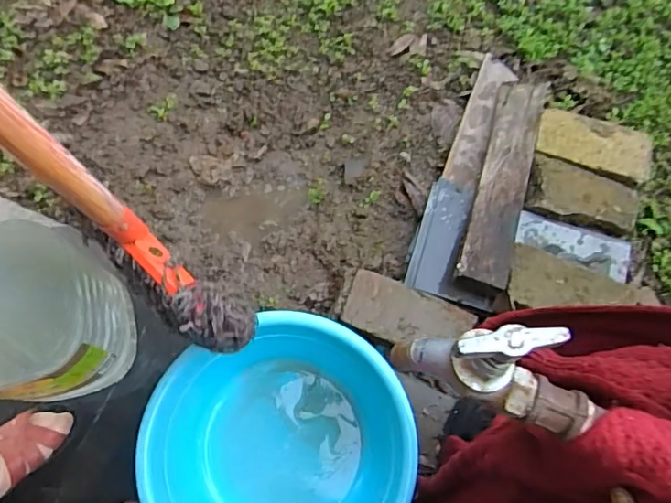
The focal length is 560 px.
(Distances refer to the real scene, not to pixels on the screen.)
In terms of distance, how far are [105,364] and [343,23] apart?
980 mm

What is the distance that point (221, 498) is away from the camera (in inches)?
38.45

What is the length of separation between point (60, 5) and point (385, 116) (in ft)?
2.803

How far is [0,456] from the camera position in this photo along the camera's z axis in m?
0.953

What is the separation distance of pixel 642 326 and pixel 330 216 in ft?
2.600

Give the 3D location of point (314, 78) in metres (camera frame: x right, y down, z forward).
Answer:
(-0.050, -0.415, 1.341)

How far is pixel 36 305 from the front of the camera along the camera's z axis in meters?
0.757

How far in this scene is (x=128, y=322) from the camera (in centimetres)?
108.5

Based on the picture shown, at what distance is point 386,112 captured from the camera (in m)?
1.309

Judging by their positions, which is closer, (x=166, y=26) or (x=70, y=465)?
(x=70, y=465)

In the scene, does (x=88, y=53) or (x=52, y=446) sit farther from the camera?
(x=88, y=53)

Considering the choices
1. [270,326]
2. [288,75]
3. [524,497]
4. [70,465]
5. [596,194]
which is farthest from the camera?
[288,75]

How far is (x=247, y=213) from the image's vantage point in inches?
48.00

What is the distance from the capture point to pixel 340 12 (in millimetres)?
1410

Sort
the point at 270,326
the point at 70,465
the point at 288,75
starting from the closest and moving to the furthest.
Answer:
the point at 270,326 < the point at 70,465 < the point at 288,75

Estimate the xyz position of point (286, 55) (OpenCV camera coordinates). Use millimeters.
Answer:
(-120, -475, 1359)

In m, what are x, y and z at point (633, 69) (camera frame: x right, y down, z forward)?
(0.737, -0.450, 1.390)

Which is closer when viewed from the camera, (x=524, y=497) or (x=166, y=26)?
(x=524, y=497)

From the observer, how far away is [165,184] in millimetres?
1227

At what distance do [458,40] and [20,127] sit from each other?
1.241 m

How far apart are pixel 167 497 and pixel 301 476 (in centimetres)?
25.7

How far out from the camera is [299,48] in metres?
1.371

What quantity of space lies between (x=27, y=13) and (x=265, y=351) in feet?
3.446
